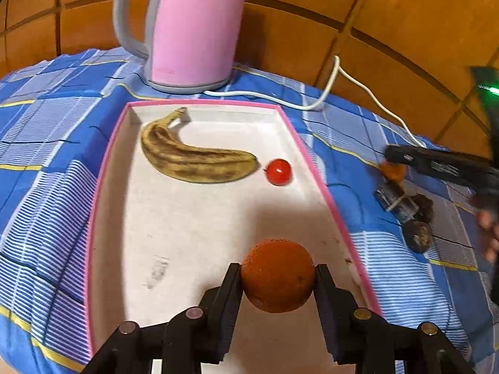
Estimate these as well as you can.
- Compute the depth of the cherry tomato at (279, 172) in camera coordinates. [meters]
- around 0.207 meters
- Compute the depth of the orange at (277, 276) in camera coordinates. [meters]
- around 0.100 meters
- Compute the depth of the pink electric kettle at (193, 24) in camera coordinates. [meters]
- around 0.202 meters
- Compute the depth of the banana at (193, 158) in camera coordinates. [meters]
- around 0.177 meters
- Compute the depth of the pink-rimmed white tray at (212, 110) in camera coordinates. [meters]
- around 0.244 meters
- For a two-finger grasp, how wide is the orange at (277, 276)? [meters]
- around 0.036 meters
